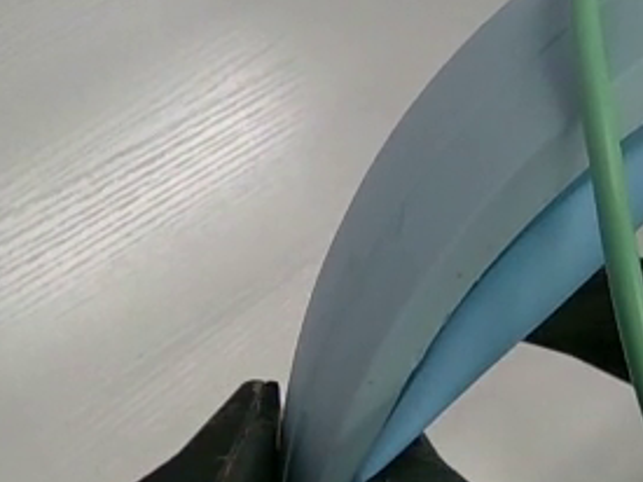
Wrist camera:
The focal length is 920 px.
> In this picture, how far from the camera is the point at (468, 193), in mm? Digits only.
95
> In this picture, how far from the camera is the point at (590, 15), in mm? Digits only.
91
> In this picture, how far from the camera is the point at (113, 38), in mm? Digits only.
522
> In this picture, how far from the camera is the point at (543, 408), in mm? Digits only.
540
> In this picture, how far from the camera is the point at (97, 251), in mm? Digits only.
488
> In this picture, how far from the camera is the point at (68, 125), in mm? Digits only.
502
